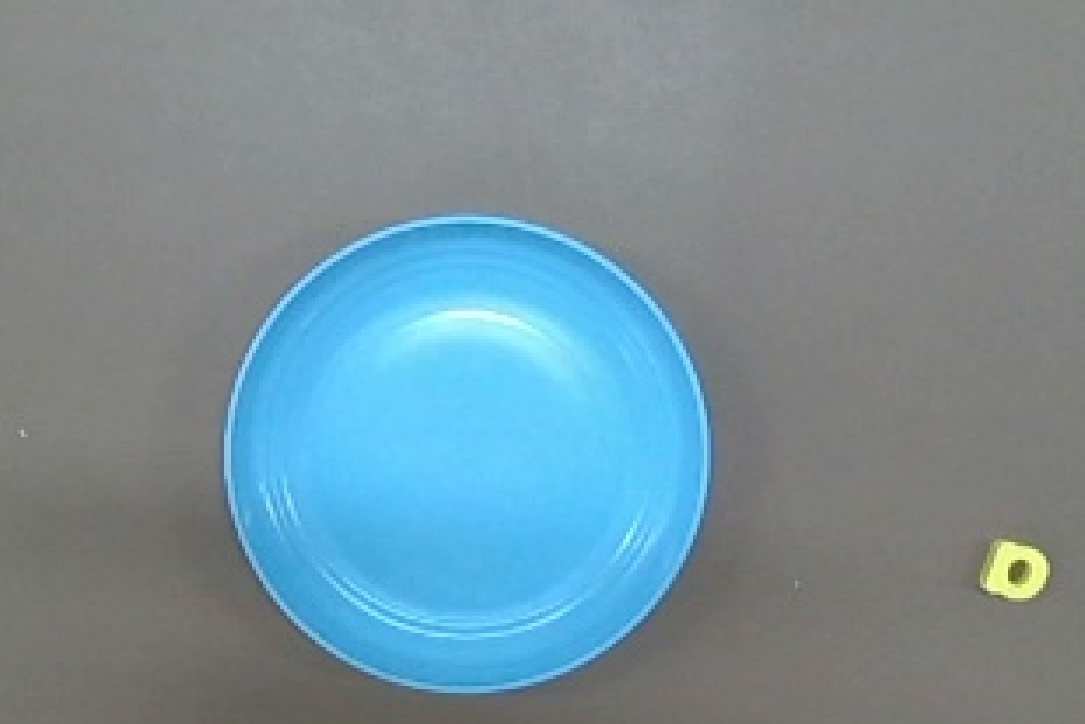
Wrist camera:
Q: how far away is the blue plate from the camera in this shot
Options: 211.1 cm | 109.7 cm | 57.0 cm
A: 57.0 cm
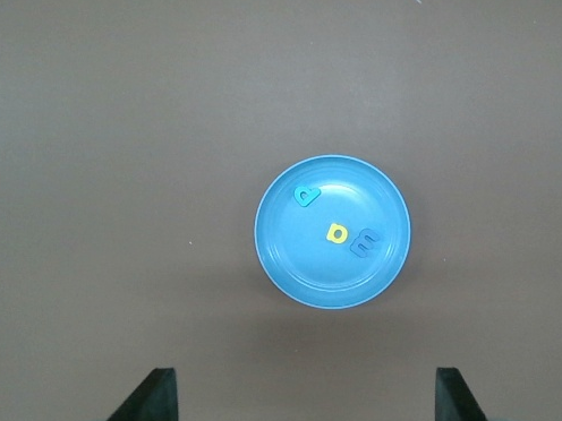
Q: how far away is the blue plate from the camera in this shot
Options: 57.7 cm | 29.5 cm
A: 57.7 cm
